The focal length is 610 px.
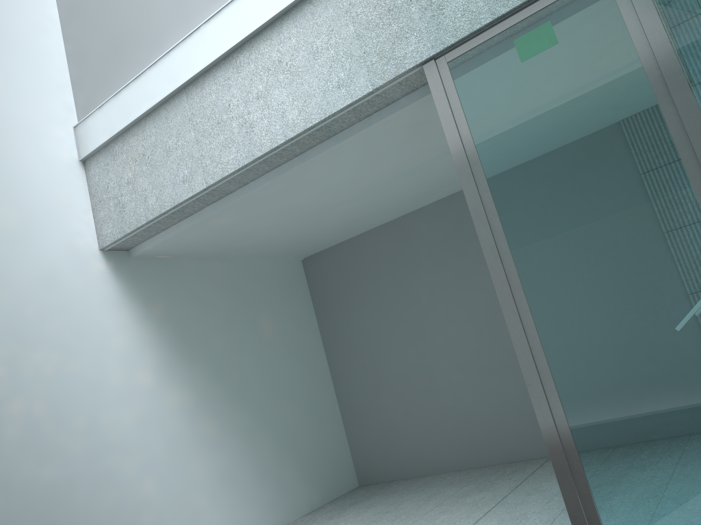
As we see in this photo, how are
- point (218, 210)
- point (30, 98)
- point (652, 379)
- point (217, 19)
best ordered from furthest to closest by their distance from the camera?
point (30, 98) → point (218, 210) → point (217, 19) → point (652, 379)

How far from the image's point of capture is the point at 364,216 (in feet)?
15.2

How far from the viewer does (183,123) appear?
11.3ft

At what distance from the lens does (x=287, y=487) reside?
4.44m

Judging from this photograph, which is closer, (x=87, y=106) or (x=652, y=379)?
(x=652, y=379)

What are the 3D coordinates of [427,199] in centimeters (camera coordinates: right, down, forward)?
(59, -32, 463)

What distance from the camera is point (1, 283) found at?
331 centimetres

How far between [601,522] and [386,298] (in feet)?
9.67

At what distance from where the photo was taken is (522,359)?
2308mm

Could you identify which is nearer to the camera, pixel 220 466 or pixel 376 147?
pixel 376 147

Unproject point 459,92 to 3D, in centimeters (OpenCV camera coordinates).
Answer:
(45, -62, 251)

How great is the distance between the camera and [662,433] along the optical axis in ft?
6.70

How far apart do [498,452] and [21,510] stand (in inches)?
120

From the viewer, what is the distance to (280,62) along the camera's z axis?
9.97 feet

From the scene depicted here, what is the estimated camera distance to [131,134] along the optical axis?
12.2ft

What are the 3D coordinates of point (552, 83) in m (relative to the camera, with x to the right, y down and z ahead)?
(0.76, -0.60, 2.29)

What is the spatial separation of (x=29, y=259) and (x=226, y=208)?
3.78 ft

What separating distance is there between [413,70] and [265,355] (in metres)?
2.82

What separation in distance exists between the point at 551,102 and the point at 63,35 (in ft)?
11.4

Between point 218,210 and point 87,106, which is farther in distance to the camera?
point 87,106

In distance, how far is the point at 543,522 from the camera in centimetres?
280

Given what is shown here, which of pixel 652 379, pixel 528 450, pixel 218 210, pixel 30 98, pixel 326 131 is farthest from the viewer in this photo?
pixel 528 450

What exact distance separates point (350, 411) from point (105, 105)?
307cm
